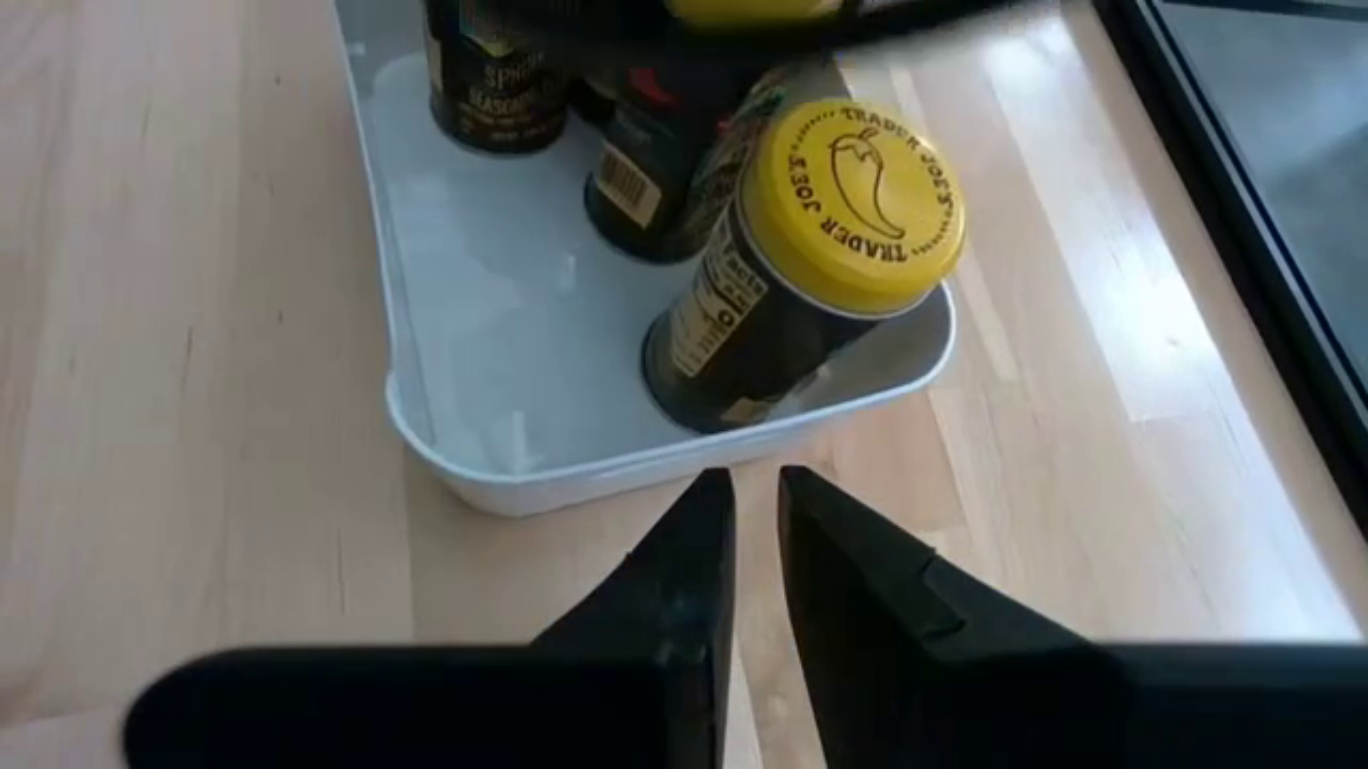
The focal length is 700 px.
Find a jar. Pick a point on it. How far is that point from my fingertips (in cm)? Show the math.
Where the fingertips would meet: pixel (749, 501), depth ≈ 10.9 cm
Jar: pixel (834, 246), depth ≈ 14.0 cm
Ahead = object depth − fingertip depth = 14.0 − 10.9 = 3.1 cm
Right of the fingertips ≈ 2.0 cm
Down from the fingertips ≈ -4.6 cm
Distance = √(ahead² + right² + down²) = √(3.1² + 2.0² + (-4.6)²) = 5.9 cm
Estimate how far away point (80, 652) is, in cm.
17.6
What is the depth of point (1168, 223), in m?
0.344
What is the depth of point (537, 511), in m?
0.211
